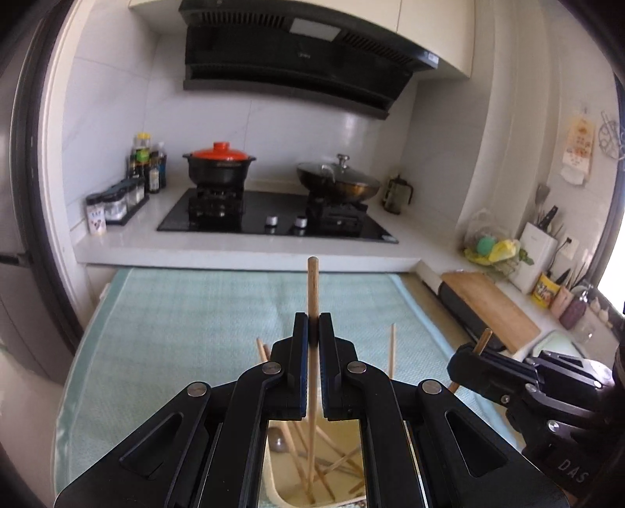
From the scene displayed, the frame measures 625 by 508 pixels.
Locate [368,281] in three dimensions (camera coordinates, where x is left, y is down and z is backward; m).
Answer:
(-0.158, 0.061, -0.639)

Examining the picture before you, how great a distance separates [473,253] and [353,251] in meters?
0.511

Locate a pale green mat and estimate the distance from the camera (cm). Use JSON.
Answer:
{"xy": [195, 312], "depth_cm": 42.7}

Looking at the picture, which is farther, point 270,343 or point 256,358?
point 270,343

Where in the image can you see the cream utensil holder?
(281,496)

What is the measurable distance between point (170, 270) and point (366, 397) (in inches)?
22.57

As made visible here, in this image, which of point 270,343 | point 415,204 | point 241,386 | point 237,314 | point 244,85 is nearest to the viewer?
point 241,386

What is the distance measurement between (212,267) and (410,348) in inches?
19.10

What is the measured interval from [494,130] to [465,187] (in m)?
0.279

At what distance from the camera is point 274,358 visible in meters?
0.087

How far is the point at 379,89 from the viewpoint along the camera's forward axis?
0.783m

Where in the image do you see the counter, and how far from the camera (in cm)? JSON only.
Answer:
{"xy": [130, 365], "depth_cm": 28.7}

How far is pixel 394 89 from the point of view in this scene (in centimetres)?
78.0

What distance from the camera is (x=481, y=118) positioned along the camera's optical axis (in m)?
0.613

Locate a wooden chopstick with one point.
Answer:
[313,288]

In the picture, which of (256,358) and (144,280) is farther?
(144,280)

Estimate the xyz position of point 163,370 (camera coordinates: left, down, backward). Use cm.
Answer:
(23.5, 17.8, -30.4)

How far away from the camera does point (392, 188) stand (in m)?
1.084

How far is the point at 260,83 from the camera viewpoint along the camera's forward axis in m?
0.725

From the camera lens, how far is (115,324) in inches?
13.39

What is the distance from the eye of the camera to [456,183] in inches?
31.04
